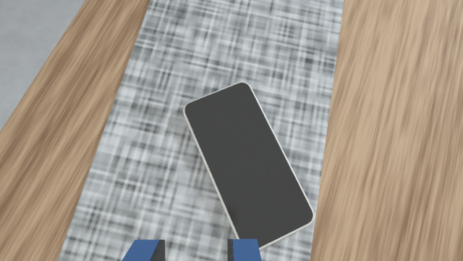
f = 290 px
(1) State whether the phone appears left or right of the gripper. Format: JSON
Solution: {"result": "right"}
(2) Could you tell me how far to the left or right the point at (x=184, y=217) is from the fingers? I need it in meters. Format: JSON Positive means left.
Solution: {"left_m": 0.03}
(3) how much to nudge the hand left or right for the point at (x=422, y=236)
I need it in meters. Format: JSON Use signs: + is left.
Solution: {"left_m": -0.20}
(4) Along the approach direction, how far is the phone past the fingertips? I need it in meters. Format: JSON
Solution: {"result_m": 0.16}
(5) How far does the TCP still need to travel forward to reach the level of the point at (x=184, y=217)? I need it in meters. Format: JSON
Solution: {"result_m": 0.15}
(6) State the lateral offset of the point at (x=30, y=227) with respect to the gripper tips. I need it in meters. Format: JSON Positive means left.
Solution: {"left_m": 0.17}
